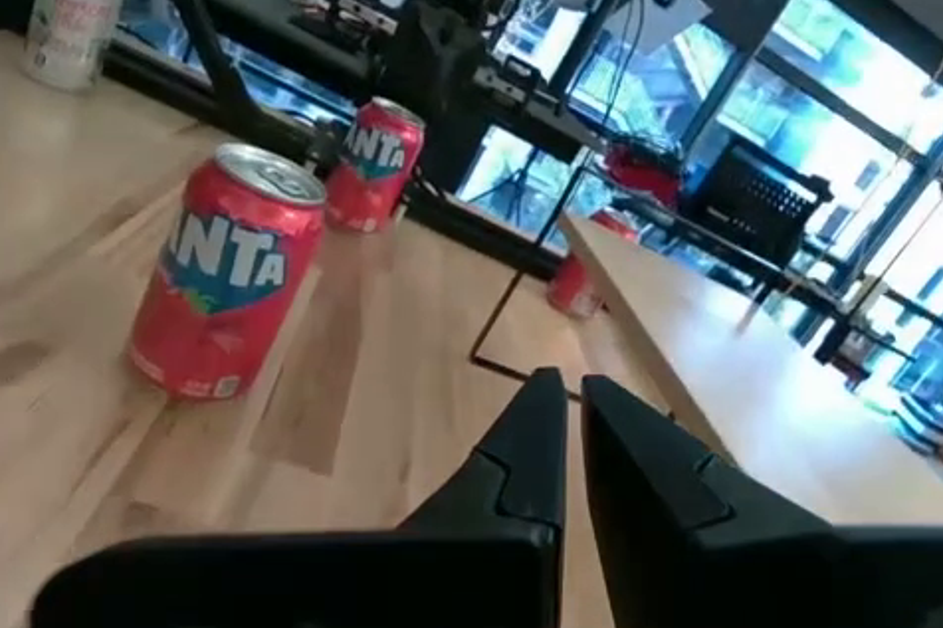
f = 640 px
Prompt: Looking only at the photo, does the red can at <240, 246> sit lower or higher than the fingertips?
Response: Higher

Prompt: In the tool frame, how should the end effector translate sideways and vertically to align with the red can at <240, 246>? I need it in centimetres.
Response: Left by 14 centimetres; down by 3 centimetres

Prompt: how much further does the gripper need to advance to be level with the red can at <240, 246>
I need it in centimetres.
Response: 18 centimetres

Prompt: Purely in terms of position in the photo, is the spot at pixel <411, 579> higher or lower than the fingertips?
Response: Lower

